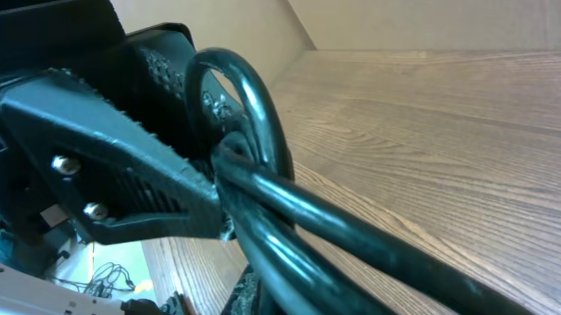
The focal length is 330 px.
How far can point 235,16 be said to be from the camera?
98.8 cm

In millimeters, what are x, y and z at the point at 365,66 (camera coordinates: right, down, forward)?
(222, -237, 831)

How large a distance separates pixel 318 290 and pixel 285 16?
1.110 m

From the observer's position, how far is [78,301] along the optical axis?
41.6 centimetres

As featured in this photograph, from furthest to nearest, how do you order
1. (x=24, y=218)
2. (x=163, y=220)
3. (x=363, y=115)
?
(x=363, y=115) → (x=24, y=218) → (x=163, y=220)

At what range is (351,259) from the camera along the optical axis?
19.26 inches

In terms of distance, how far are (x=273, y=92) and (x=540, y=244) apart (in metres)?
0.842

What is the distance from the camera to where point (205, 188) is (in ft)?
0.286

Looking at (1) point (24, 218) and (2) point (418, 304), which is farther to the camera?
(2) point (418, 304)

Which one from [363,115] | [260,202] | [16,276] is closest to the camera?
[260,202]

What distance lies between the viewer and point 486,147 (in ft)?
1.559

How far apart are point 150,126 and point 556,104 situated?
556 mm

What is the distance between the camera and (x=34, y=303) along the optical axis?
1.255ft

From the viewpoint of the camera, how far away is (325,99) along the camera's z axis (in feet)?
2.759

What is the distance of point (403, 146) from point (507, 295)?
11.41 inches

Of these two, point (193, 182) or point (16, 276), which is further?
point (16, 276)

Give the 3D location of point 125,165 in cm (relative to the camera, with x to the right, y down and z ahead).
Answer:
(-4.6, 0.2, 9.7)

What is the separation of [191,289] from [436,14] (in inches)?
29.39

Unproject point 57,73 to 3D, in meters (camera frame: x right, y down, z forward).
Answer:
(-0.073, -0.028, 0.108)

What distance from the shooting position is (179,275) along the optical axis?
0.724 meters

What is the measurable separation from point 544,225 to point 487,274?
0.088m

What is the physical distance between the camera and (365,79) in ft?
2.599

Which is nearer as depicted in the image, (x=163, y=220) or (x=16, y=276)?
(x=163, y=220)
